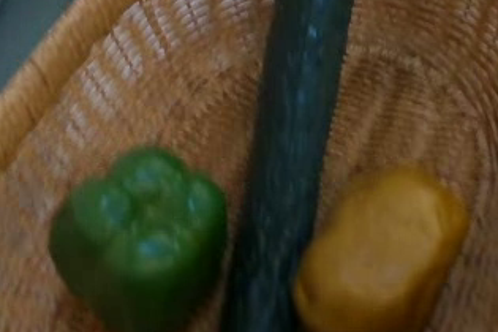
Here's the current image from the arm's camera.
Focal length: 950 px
Let's figure out how wide the green pepper at (x=138, y=237) is. (in millimetres) Number only. 73
